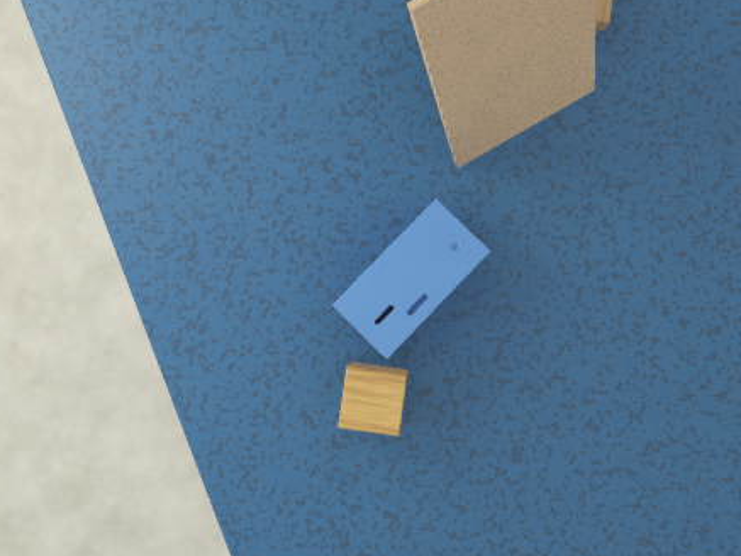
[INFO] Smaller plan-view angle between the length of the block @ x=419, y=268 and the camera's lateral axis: 46°
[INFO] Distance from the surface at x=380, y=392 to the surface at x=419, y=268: 10 cm
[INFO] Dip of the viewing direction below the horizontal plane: 86°
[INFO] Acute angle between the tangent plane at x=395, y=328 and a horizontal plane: 0°
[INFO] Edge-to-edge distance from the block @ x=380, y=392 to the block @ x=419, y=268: 1 cm
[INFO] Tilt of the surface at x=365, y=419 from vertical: 90°
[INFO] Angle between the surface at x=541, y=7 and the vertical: 21°
